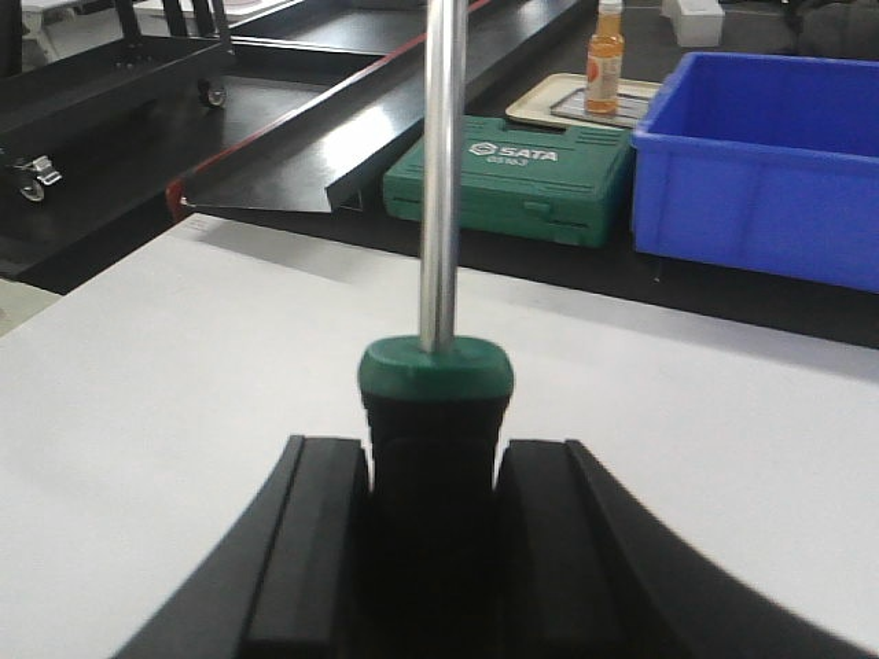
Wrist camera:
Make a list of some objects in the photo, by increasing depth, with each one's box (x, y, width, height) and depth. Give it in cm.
blue plastic bin: [633, 54, 246, 238]; 76.4 cm
green tool case: [383, 117, 250, 130]; 92.4 cm
orange bottle: [585, 0, 40, 114]; 122.7 cm
beige tray: [505, 73, 156, 56]; 134.0 cm
black metal cart: [0, 0, 233, 202]; 159.0 cm

